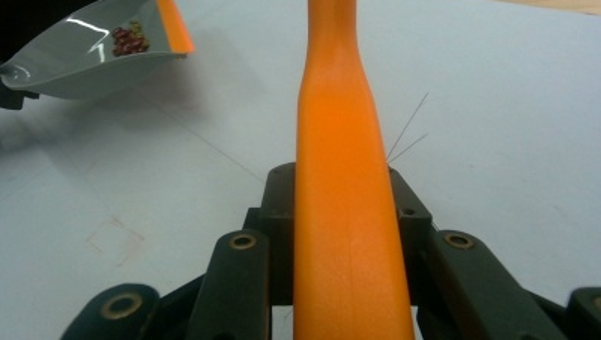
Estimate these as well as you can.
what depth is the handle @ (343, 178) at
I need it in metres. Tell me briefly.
About 0.080 meters from the camera.
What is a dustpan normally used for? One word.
Cleaning
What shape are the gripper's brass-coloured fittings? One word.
Round
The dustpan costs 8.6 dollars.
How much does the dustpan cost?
The dustpan costs 8.6 dollars.
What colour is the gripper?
Black
